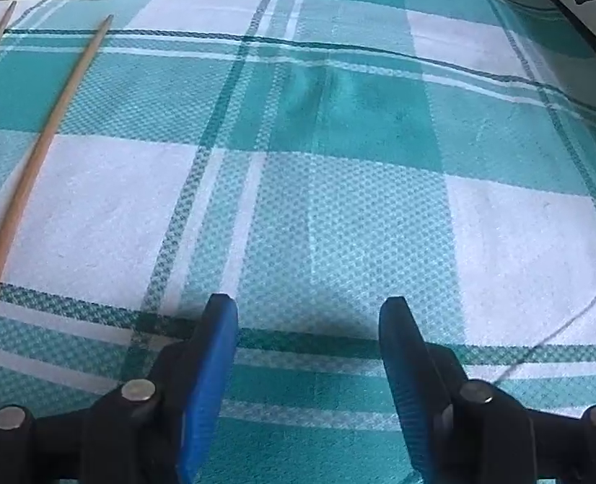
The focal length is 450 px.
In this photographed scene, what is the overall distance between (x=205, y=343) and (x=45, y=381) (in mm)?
58

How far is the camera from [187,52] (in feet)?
0.721

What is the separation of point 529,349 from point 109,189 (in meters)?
0.160

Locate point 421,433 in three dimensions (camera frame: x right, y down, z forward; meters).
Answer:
(0.023, 0.037, 0.078)

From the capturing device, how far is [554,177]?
183 millimetres

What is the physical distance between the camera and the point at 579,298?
0.143 m

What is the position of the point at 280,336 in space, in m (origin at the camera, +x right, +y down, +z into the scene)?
(-0.005, 0.028, 0.130)

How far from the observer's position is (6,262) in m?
0.132

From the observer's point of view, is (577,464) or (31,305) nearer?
(577,464)

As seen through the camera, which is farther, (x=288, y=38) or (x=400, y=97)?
(x=288, y=38)

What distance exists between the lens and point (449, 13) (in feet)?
0.943

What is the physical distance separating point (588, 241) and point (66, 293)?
0.661 feet

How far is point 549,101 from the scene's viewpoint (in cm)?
22.6

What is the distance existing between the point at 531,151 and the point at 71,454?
0.217 m

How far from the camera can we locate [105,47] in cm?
21.8

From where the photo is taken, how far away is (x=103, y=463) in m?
0.061

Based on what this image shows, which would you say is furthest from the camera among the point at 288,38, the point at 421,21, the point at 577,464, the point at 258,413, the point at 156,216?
the point at 421,21
